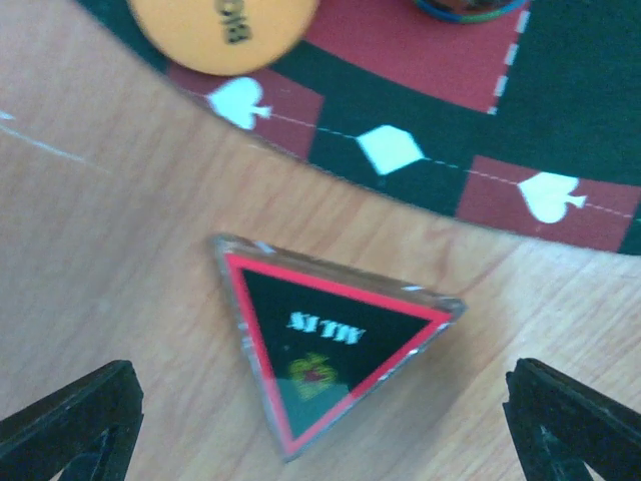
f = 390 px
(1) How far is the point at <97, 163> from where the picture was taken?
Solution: Maybe 11.2 centimeters.
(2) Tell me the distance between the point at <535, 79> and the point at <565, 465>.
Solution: ~8.7 centimeters
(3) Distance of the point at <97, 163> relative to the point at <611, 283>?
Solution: About 14.6 centimeters, straight-line.
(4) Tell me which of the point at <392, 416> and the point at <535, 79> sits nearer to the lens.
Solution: That would be the point at <535, 79>.
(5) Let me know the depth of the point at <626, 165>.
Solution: 9.7 centimeters, roughly.
